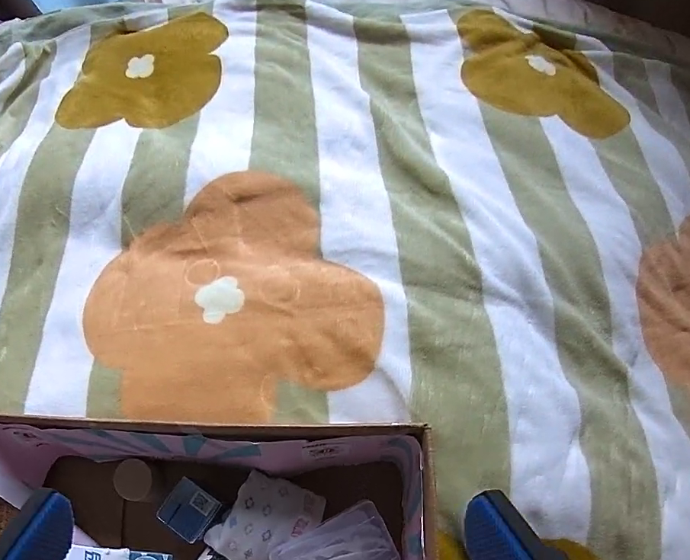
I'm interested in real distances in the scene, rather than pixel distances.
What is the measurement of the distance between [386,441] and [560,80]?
55.6 cm

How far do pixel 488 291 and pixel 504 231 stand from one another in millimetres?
70

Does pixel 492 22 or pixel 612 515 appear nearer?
pixel 612 515

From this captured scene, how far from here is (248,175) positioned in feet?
1.506

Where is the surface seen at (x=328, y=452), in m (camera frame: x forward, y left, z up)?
(0.275, 0.009, -0.106)

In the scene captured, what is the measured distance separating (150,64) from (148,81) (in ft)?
0.113

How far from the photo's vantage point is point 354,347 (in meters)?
0.366

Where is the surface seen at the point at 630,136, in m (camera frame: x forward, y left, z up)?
(0.501, -0.372, 0.199)

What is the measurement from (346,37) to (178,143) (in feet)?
1.004

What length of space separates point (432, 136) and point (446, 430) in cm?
33.3

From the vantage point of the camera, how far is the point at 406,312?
378 mm

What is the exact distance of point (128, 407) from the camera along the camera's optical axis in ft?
1.113

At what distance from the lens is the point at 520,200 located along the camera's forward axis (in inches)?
17.70

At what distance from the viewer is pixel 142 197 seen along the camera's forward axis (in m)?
0.453

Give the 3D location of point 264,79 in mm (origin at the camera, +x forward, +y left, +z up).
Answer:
(546, 90, 257)

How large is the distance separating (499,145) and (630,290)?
21.1cm

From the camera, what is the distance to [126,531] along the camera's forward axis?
11.57 inches

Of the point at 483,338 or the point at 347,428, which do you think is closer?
the point at 347,428

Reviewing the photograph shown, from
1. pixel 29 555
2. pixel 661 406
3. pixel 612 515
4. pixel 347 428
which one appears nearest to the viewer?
pixel 29 555

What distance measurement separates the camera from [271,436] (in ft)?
0.818

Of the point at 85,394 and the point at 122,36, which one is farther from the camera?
the point at 122,36

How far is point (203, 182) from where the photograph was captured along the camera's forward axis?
1.493 feet

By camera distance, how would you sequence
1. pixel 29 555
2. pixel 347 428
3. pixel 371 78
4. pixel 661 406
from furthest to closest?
pixel 371 78 → pixel 661 406 → pixel 347 428 → pixel 29 555
